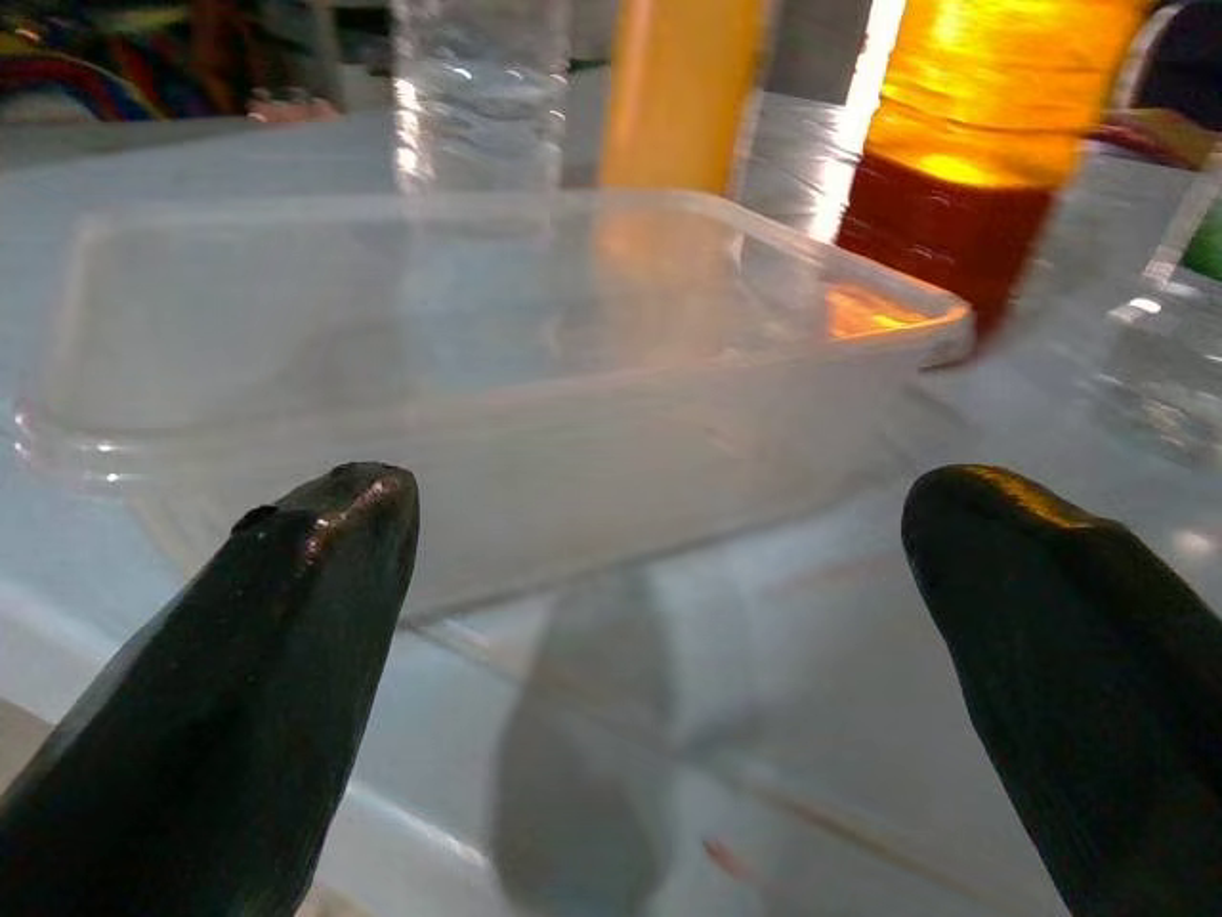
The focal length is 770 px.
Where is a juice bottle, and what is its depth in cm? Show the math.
Pixel: (995, 86)
Edge pixels: (884, 88), (1072, 172)
Apparent span = √((1072 − 884)² + (172 − 88)²) = 206 px
True span ≈ 6.1 cm
Distance = focal length × true span / apparent span = 770 × 6.1 / 206 = 22.8 cm
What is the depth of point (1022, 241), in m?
0.231
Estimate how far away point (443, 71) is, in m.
0.287
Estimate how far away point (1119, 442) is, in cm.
23.1
